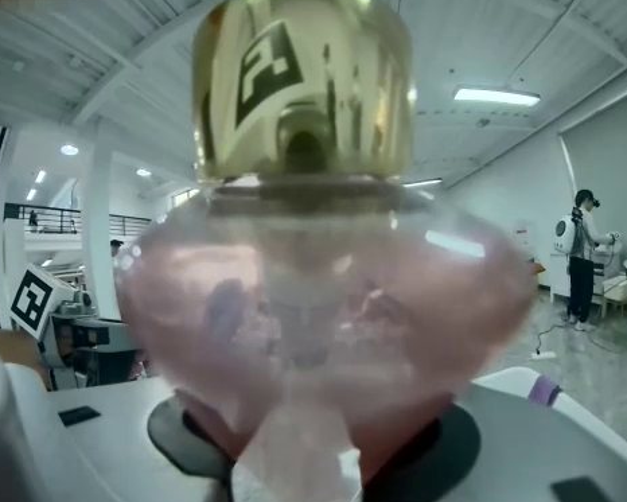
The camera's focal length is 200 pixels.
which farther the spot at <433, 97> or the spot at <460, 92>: the spot at <433, 97>
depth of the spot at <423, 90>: 1.88 meters
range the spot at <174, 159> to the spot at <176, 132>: 0.63 meters
